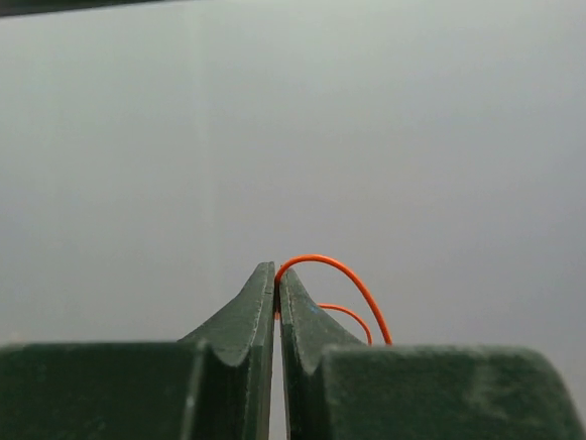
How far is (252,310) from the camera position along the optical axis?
96 mm

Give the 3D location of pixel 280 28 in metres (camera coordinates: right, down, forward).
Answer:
(-0.015, -0.239, 0.495)

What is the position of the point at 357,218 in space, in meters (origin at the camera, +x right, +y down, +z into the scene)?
(0.076, -0.002, 0.473)

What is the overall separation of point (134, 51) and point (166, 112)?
0.090m

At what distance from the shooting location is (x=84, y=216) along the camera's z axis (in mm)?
457

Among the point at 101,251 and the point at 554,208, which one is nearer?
the point at 101,251

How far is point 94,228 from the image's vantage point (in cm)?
45.6

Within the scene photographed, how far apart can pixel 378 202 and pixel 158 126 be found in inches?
11.02

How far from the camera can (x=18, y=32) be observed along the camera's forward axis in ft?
1.587

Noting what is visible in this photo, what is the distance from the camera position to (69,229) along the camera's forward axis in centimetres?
45.5

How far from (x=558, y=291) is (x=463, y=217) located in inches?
5.66

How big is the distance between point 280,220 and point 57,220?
0.863 ft

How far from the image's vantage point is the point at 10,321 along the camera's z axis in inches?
17.31

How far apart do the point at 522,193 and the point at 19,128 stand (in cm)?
61.8

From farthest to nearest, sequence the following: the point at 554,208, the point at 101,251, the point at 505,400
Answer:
the point at 554,208 → the point at 101,251 → the point at 505,400

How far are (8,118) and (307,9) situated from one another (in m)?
0.392

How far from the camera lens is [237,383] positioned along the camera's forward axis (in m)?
0.045

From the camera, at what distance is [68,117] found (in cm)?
47.1

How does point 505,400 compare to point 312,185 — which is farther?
point 312,185

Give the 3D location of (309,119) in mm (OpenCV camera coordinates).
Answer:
(19, -122, 483)

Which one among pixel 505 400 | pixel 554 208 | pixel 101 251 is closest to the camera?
pixel 505 400

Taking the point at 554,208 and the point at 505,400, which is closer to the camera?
the point at 505,400

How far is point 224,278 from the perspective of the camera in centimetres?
45.8
